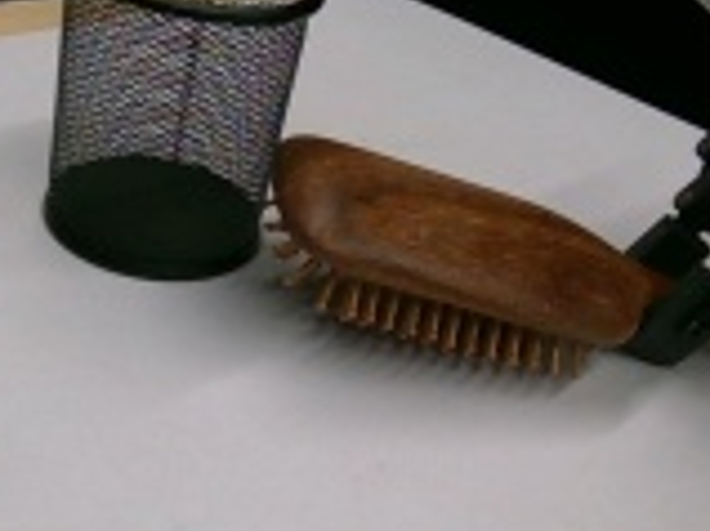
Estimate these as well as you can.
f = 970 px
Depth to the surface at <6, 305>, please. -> It's roughly 30.7 centimetres from the lens.
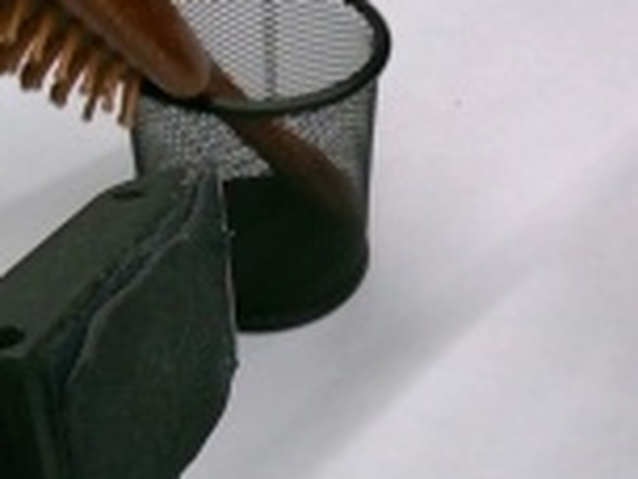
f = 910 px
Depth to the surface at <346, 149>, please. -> It's roughly 29.8 centimetres from the lens.
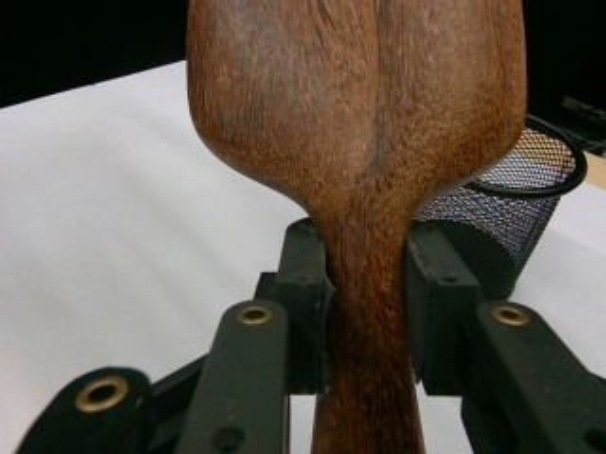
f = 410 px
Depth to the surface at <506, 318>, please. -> It's roughly 6.7 centimetres from the lens.
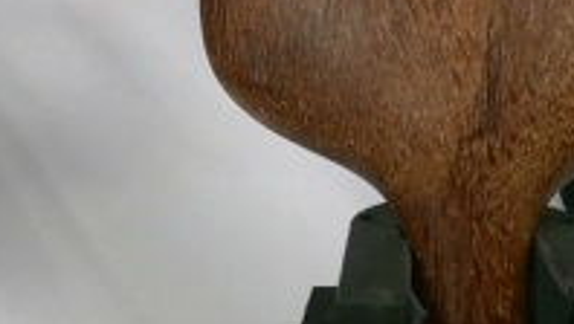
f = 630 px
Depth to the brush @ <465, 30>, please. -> It's roughly 8.0 centimetres from the lens.
